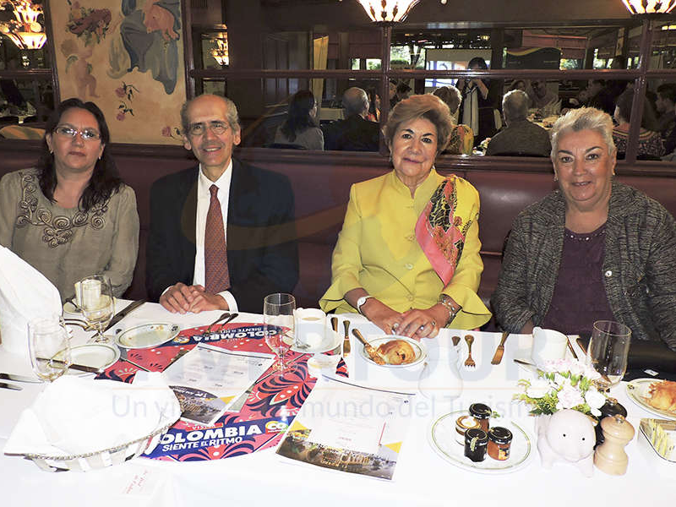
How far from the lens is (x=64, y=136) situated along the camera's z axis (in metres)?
2.21

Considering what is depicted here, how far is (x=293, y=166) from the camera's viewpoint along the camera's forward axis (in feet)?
11.8

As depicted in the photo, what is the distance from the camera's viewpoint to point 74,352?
1401 millimetres

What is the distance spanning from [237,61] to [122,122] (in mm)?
4248

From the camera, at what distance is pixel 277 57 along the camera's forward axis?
9.29 m

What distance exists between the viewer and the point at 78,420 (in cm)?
98

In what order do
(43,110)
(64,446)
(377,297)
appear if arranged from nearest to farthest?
(64,446) → (377,297) → (43,110)

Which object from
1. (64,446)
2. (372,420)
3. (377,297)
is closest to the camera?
(64,446)

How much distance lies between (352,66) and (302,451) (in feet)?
39.3

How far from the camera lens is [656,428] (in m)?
1.04

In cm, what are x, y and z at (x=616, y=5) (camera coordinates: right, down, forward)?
(453, -404, 864)

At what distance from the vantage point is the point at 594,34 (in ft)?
36.3

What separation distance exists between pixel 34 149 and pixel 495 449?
425 centimetres

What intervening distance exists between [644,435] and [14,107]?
1291cm

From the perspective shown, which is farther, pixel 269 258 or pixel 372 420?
pixel 269 258

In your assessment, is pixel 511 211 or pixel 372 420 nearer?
pixel 372 420

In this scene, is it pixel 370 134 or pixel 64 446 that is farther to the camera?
pixel 370 134

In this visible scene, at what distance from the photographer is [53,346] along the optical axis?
3.80 ft

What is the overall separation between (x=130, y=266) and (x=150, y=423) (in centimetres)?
134

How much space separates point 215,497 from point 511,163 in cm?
296

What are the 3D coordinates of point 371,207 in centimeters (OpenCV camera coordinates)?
(14, -19, 219)

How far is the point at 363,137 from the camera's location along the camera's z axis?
426cm

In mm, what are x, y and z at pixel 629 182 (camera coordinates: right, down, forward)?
(1728, -418, 3141)
